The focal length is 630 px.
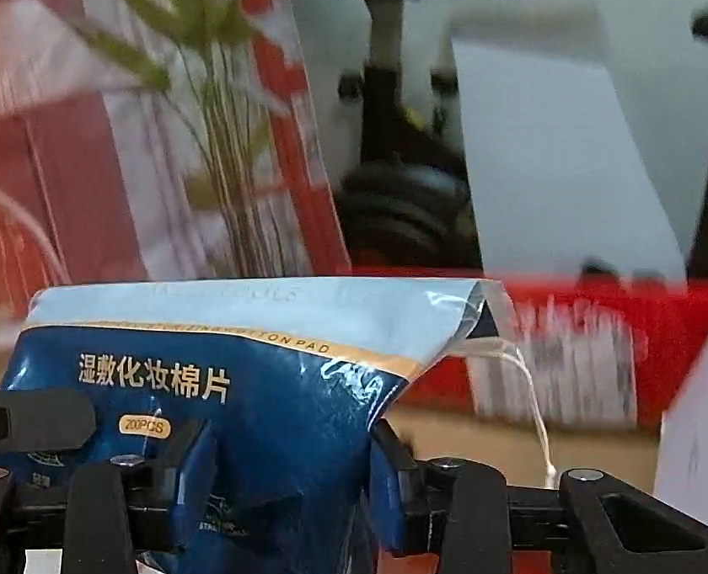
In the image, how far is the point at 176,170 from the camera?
29.61 inches

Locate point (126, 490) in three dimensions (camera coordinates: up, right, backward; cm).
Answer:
(-3.3, -3.7, -9.4)

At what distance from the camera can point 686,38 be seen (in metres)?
0.977

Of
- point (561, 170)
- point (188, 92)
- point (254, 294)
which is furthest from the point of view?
point (561, 170)

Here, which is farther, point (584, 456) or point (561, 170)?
point (561, 170)

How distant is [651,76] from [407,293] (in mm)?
1100

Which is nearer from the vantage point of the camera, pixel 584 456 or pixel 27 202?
pixel 584 456

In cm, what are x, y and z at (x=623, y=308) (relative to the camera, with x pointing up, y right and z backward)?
(-1.5, 18.7, -40.8)

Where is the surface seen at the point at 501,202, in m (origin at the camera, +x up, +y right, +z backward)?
(0.128, 0.226, -0.942)

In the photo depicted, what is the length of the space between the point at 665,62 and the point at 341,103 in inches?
24.12

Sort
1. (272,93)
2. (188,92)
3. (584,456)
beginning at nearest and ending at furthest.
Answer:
(584,456) < (188,92) < (272,93)

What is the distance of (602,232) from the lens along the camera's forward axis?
3.045 feet

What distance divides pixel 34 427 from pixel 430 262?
96.8cm

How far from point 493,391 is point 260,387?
1.174 ft

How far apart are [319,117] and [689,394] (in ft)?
2.872

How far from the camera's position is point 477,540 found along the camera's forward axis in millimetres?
80

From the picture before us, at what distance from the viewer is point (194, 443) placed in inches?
4.66

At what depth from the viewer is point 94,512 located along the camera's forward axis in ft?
0.266

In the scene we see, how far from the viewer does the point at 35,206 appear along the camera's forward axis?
0.583 m

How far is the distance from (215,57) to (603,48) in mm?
726

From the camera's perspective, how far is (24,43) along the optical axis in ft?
1.797

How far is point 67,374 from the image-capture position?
0.179 m
